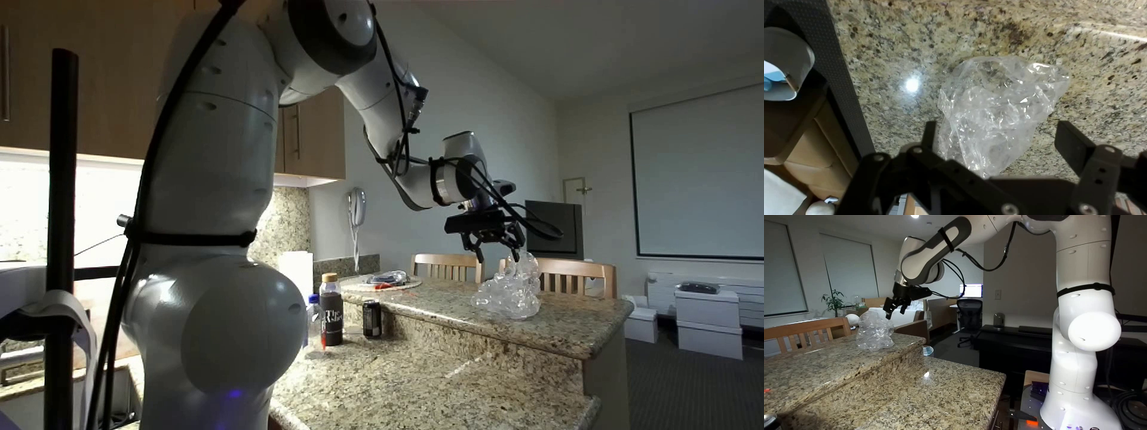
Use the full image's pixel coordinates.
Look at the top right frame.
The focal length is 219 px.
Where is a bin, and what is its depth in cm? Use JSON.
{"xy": [791, 56], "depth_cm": 135.7}
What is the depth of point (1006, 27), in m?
0.276
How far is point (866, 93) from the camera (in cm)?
39.0
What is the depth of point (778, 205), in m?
2.184
